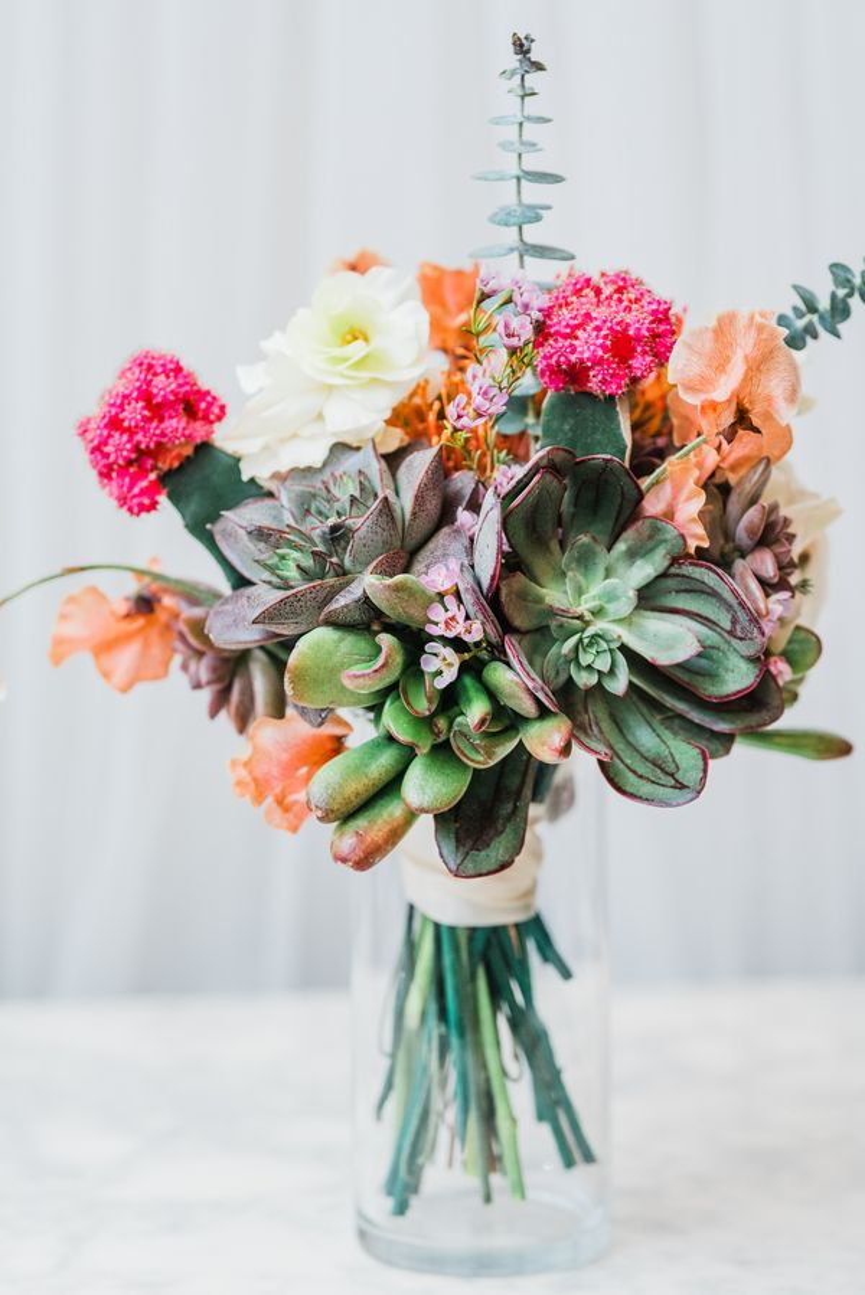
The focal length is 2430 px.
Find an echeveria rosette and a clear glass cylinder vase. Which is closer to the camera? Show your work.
Echeveria rosette: pixel (629, 628), depth ~ 82.5 cm
Clear glass cylinder vase: pixel (486, 1069), depth ~ 94.1 cm
Depths: 82.5 < 94.1
Closer: echeveria rosette
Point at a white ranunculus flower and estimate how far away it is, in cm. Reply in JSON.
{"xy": [332, 373], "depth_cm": 88.5}
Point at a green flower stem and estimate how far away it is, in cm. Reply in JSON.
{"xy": [499, 1089], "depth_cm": 94.3}
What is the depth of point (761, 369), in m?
0.85
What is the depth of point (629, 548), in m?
0.83
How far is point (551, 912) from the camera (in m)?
0.96
